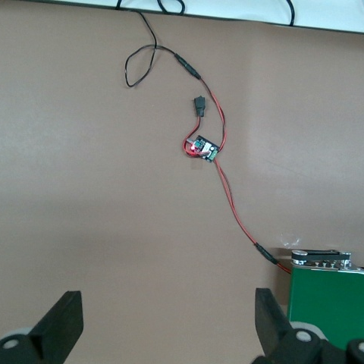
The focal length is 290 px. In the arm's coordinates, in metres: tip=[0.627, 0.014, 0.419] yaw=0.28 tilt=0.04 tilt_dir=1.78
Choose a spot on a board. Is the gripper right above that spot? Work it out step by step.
Board: pixel (203, 148)
Going straight down, the gripper lands at: (183, 205)
Gap right in the image ≈ 0.041 m
Gap up in the image ≈ 0.113 m
Image right, in the arm's axes = (cos(yaw), sin(yaw)) = (cos(0.28), sin(0.28)) = (0.961, 0.276)
Image up, in the arm's axes = (-sin(yaw), cos(yaw)) = (-0.276, 0.961)
Move = gap right * image right + gap up * image up = 0.041 * (0.961, 0.276) + 0.113 * (-0.276, 0.961) = (0.008, 0.120) m
Target = tip + move = (0.627, 0.014) + (0.008, 0.120) = (0.635, 0.134) m
Distance to move = sqrt(0.008^2 + 0.120^2) = 0.120 m
Lined up (within 0.02 m)? 0.120 >= 0.02, so no
